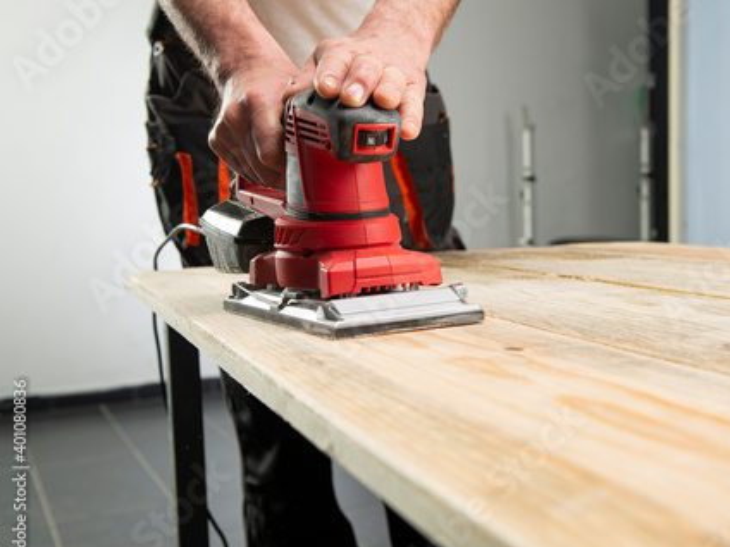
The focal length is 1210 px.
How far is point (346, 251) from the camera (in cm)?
82.2
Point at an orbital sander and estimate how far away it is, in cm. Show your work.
Position in the image: (331, 234)
Edge pixels: (286, 104), (389, 331)
Apparent size = sqrt((389 - 286)^2 + (331 - 104)^2) = 249 px
Physical size: about 17.0 cm
Depth = focal length * physical size / apparent size = 1210 * 17.0 / 249 = 82.6 cm
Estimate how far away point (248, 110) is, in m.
0.870
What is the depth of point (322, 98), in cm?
78.8
